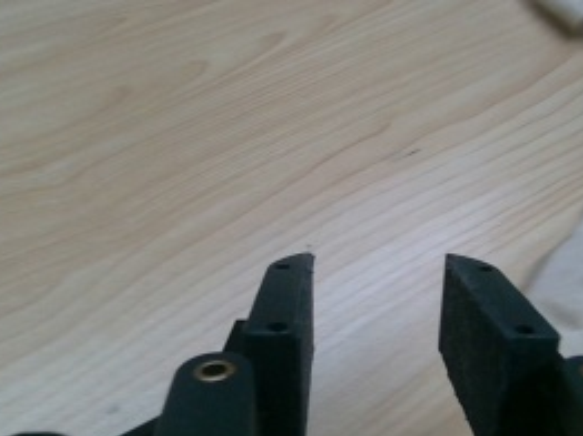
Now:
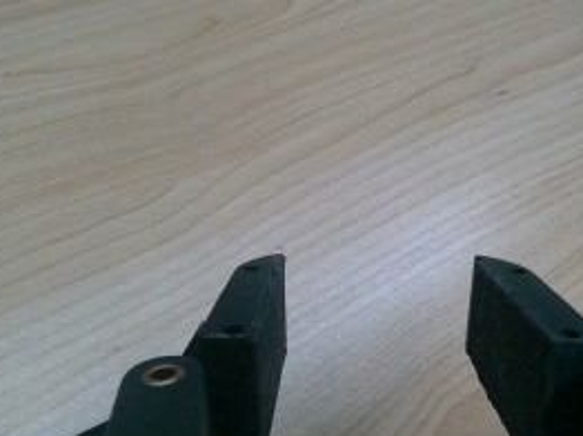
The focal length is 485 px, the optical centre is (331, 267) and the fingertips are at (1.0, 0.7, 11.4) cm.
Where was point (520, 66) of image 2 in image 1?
[433, 123]
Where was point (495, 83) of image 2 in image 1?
[406, 143]
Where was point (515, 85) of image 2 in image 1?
[426, 144]
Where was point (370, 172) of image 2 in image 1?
[265, 252]
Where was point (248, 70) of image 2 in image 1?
[153, 144]
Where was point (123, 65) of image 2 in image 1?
[28, 146]
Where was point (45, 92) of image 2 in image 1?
out of view
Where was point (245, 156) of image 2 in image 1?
[141, 241]
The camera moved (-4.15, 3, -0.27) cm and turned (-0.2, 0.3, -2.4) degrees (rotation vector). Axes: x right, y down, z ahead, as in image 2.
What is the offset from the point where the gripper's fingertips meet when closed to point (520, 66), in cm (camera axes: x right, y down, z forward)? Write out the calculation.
In image 1: (433, 123)
Lens distortion: small
With the camera's turn undone = (433, 123) rotated by (0.2, -0.3, 2.4) degrees = (436, 126)
Shift in x = 436 - 520 = -84 px
Pixels from centre = 436 - 331 = 105 px
Depth = (focal length * move right - pixels from centre * move ahead) / shift = (485 * (-4.15) - 105 * (-0.27)) / (-84) = (-2012.75 - (-28.35)) / (-84) = -1984.4 / (-84) = 23.6 cm
Right of the camera = (x - centre x) * depth / focal length = (520 - 331) * 23.6 / 485 = 9.2 cm
Down from the camera = (y - centre y) * depth / focal length = (66 - 267) * 23.6 / 485 = -9.8 cm
Offset = (right, down, depth) - fingertips = (9.2, -9.8, 23.6) - (1.0, 0.7, 11.4) = (8.2, -10.5, 12.2) cm
Between the fingers? no
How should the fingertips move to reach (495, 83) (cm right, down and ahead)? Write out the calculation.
In image 1: (406, 143)
Lens distortion: small
With the camera's turn undone = (406, 143) rotated by (0.2, -0.3, 2.4) degrees = (409, 144)
Shift in x = 409 - 495 = -86 px
Pixels from centre = 409 - 331 = 78 px
Depth = (focal length * move right - pixels from centre * move ahead) / shift = (485 * (-4.15) - 78 * (-0.27)) / (-86) = (-2012.75 - (-21.06)) / (-86) = -1991.69 / (-86) = 23.2 cm
Right of the camera = (x - centre x) * depth / focal length = (495 - 331) * 23.2 / 485 = 7.8 cm
Down from the camera = (y - centre y) * depth / focal length = (83 - 267) * 23.2 / 485 = -8.8 cm
Offset = (right, down, depth) - fingertips = (7.8, -8.8, 23.2) - (1.0, 0.7, 11.4) = (6.8, -9.5, 11.8) cm
Between the fingers? no
